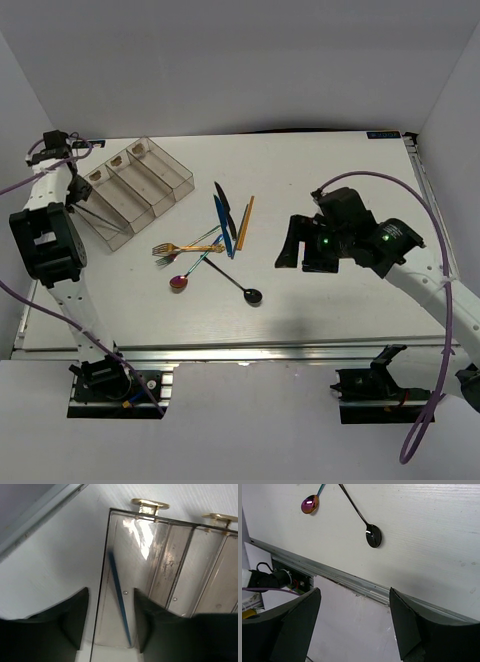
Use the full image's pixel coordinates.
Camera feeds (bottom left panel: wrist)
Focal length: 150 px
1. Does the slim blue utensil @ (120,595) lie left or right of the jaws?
Right
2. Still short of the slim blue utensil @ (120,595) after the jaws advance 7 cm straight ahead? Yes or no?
No
